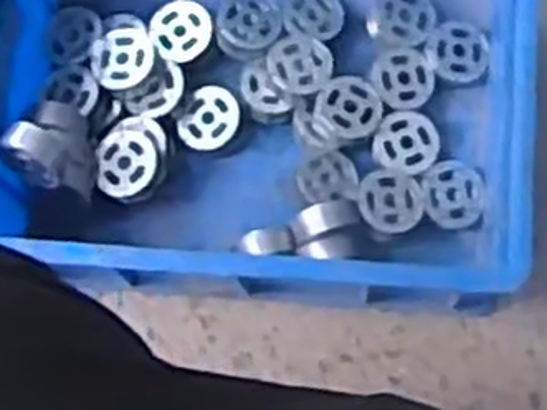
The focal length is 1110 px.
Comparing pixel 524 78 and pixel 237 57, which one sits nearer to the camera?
pixel 524 78

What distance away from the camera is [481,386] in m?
0.881

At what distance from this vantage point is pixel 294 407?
18.50 inches

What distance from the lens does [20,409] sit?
37.6cm

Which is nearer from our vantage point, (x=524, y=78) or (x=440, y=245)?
(x=524, y=78)

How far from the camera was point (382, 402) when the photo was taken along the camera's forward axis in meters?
0.515

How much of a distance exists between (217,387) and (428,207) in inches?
17.93

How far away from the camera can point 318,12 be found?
36.51 inches

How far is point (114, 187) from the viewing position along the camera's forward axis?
2.877 ft

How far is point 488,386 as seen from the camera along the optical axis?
88.0 centimetres

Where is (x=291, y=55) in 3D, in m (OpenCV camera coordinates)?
(0.015, -0.122, 0.902)

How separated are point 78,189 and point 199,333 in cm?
15.5

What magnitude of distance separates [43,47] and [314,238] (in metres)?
0.273

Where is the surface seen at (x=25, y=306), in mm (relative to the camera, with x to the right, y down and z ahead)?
(-87, 36, 395)

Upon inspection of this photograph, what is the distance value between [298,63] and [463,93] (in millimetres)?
139

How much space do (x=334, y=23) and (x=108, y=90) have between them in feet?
0.639

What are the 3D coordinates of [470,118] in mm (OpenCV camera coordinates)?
(162, -71, 907)

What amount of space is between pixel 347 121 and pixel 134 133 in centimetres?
17.1

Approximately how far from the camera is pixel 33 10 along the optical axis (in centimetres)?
89.9

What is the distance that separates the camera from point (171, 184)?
902mm
